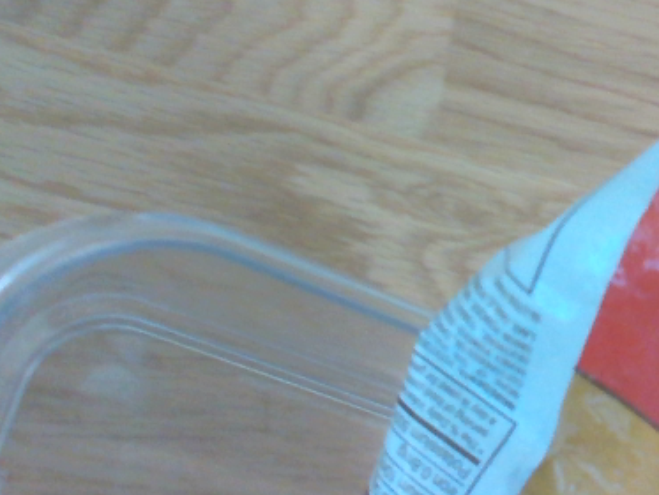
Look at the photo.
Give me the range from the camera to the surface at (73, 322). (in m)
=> Roughly 0.320 meters.
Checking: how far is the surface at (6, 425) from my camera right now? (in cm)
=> Maybe 31.2 centimeters.
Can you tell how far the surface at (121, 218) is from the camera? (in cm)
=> Somewhere near 32.4 centimeters.
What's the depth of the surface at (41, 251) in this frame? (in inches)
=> 12.4 inches or so.
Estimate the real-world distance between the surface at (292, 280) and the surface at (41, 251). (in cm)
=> I'd say 7.5 centimeters.
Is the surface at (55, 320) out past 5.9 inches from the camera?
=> Yes
